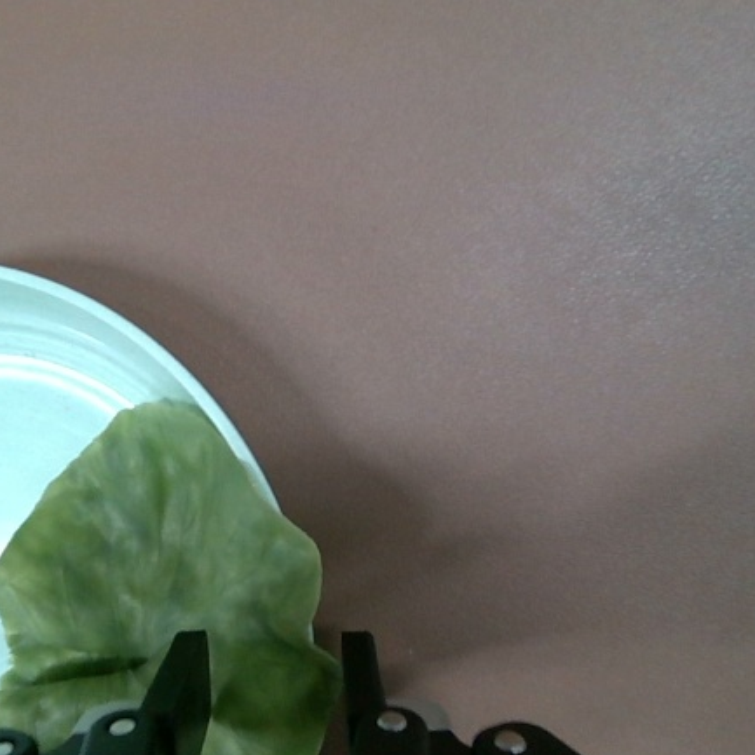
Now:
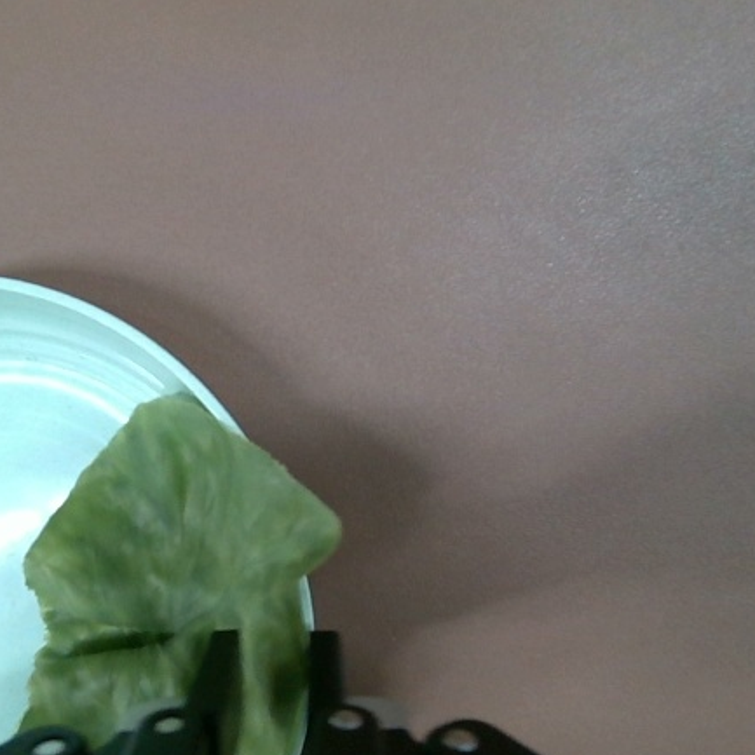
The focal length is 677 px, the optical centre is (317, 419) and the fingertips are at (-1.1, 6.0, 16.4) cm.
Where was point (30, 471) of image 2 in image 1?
[23, 474]
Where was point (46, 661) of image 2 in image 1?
[9, 687]
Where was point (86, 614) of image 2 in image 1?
[53, 639]
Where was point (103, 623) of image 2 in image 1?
[71, 648]
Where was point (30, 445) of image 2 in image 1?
[24, 447]
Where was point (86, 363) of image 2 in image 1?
[85, 361]
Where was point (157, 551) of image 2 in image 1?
[132, 569]
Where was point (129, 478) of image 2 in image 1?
[103, 491]
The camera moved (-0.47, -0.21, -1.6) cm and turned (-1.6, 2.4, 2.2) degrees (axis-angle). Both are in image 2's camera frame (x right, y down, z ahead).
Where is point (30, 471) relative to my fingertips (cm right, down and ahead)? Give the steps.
Match in image 1: (23, 474)
Lens distortion: small
Corrected for the turn = (23, 474) rotated by (1.6, -2.4, -2.2) degrees = (-9, 468)
Disparity in x = -9 - 30 = -39 px
Pixels from centre = -9 - 317 = -326 px
Depth = (focal length * move right - pixels from centre * move ahead) / disparity = (677 * (-0.47) - (-326) * (-1.6)) / (-39) = (-318.19 - 521.6) / (-39) = -839.79 / (-39) = 21.5 cm
Right of the camera = (x - centre x) * depth / focal length = (30 - 317) * 21.5 / 677 = -9.1 cm
Down from the camera = (y - centre y) * depth / focal length = (471 - 419) * 21.5 / 677 = 1.7 cm
From the fingertips = (right, down, depth) - fingertips = (-9.1, 1.7, 21.5) - (-1.1, 6.0, 16.4) = (-8.0, -4.3, 5.1) cm
Between the fingers? no
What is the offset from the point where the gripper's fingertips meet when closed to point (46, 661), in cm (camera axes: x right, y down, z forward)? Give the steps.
Match in image 1: (9, 687)
Lens distortion: small
Corrected for the turn = (9, 687) rotated by (1.6, -2.4, -2.2) degrees = (-12, 683)
Disparity in x = -12 - 46 = -58 px
Pixels from centre = -12 - 317 = -329 px
Depth = (focal length * move right - pixels from centre * move ahead) / disparity = (677 * (-0.47) - (-329) * (-1.6)) / (-58) = (-318.19 - 526.4) / (-58) = -844.59 / (-58) = 14.6 cm
Right of the camera = (x - centre x) * depth / focal length = (46 - 317) * 14.6 / 677 = -5.8 cm
Down from the camera = (y - centre y) * depth / focal length = (661 - 419) * 14.6 / 677 = 5.2 cm
From the fingertips = (right, down, depth) - fingertips = (-5.8, 5.2, 14.6) - (-1.1, 6.0, 16.4) = (-4.7, -0.8, -1.8) cm
Between the fingers? maybe
